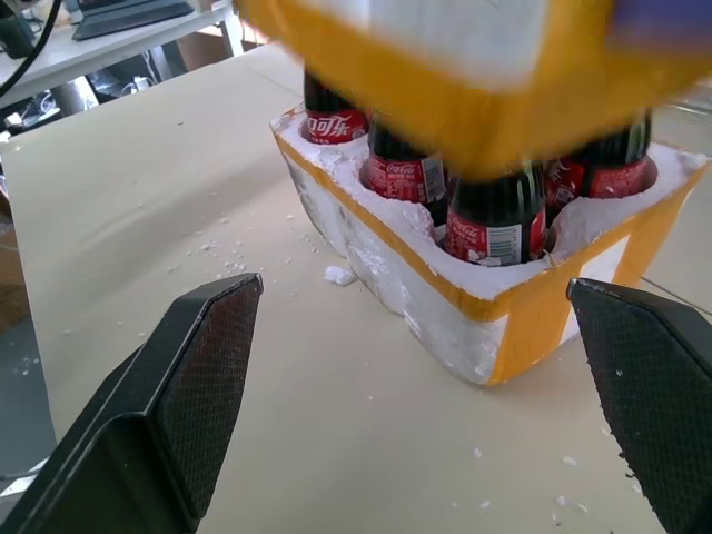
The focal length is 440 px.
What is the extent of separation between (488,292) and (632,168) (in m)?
0.107

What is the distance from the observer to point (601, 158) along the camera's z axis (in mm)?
226

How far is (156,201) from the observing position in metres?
0.492

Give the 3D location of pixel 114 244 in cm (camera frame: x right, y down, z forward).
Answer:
(-24.6, -2.2, 45.1)

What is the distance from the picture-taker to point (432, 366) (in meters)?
0.285

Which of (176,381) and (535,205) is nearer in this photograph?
(176,381)

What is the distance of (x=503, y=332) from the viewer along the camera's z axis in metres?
0.219

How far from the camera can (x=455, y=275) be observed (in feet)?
0.683

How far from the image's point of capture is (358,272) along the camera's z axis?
0.337 m

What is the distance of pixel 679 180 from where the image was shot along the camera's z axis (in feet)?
0.762

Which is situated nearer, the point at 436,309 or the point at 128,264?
the point at 436,309

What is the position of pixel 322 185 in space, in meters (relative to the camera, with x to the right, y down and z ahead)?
(-0.020, -0.057, 0.309)

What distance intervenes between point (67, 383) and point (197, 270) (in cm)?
13.3

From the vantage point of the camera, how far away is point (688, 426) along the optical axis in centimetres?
6.5

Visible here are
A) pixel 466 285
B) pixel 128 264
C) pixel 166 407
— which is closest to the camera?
pixel 166 407

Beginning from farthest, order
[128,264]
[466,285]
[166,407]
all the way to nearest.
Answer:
1. [128,264]
2. [466,285]
3. [166,407]

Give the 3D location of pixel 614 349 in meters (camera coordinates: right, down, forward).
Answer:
(0.051, 0.016, 0.084)

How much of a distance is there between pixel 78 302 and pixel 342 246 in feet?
0.826

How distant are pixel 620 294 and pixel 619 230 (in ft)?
0.531

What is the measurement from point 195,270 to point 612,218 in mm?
327

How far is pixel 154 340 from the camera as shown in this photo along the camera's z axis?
0.225ft

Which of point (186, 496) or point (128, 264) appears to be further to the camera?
point (128, 264)

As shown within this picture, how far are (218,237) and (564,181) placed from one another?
308mm
